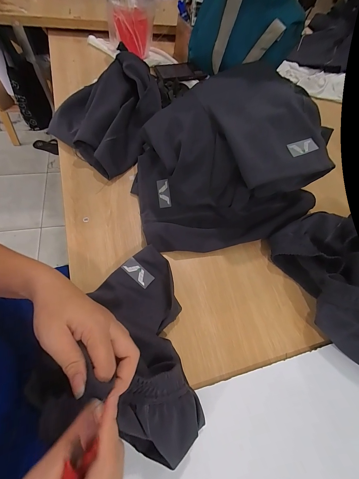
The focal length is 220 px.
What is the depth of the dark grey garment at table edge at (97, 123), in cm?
53.4
